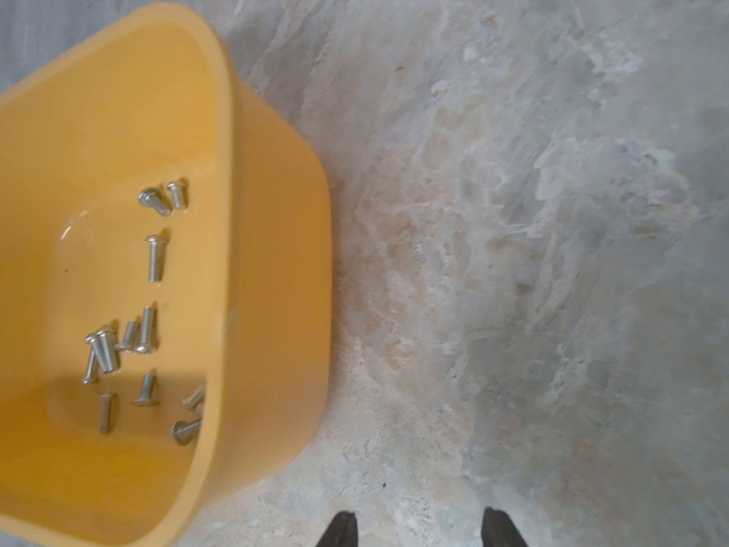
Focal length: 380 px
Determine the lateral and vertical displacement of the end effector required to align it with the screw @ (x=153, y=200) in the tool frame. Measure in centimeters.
It's 14.9 centimeters to the left and 4.6 centimeters up in the gripper's frame.

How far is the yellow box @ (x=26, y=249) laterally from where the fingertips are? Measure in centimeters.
Best guess: 24.9 centimeters to the left.

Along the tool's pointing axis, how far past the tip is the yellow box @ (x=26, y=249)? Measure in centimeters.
Around 16.5 centimeters to go.

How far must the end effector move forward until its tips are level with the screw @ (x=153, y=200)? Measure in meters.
About 0.150 meters, forward only.

